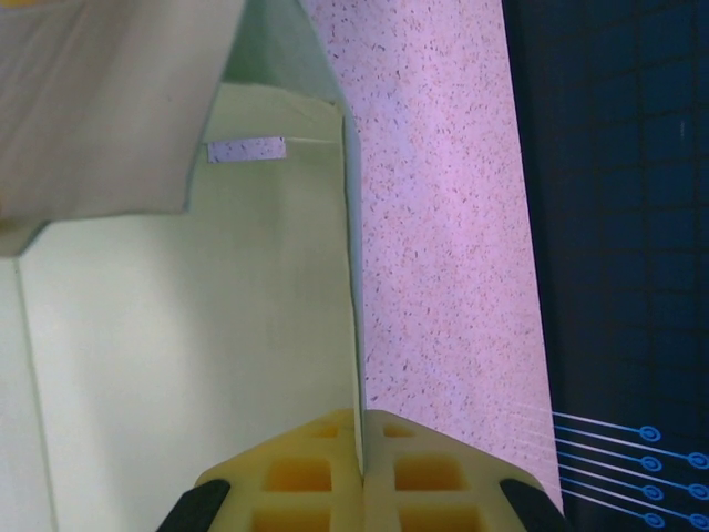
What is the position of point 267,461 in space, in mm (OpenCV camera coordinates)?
(-14, 31, 70)

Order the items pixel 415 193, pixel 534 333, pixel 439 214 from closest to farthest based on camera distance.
pixel 415 193
pixel 439 214
pixel 534 333

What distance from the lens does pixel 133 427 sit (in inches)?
6.03

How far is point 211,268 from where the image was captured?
175mm

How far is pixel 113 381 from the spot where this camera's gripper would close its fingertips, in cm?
10.1

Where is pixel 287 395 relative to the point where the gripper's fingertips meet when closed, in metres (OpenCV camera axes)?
(-0.034, 0.024, 0.110)

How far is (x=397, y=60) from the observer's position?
261 mm

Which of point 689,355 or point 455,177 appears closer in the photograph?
point 455,177

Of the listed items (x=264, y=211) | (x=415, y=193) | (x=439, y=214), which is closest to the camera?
(x=264, y=211)

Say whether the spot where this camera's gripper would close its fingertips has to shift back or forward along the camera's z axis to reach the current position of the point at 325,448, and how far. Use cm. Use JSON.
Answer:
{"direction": "back", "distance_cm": 1.9}

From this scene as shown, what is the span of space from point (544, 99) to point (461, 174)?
0.473 feet

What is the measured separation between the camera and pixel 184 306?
0.17 m

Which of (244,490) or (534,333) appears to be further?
(534,333)

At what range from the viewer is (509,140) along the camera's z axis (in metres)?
0.38

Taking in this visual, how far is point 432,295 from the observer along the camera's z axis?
0.963 feet

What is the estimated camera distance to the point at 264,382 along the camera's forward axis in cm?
19.4

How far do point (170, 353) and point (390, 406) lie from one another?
144 mm

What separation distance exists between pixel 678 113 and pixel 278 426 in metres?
0.37

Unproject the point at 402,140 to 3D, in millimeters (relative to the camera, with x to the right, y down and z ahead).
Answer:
(29, -80, 266)

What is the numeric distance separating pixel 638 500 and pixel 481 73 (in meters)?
0.47

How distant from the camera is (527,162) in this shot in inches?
16.10

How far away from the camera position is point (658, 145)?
13.64 inches

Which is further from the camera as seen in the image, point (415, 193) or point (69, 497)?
point (415, 193)

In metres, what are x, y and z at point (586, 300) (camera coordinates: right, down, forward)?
(0.229, 0.030, 0.428)

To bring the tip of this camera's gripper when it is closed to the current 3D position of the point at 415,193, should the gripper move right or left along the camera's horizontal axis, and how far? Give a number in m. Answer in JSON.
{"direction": "right", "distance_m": 0.037}

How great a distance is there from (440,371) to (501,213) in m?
0.15

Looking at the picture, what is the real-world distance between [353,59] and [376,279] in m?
0.12
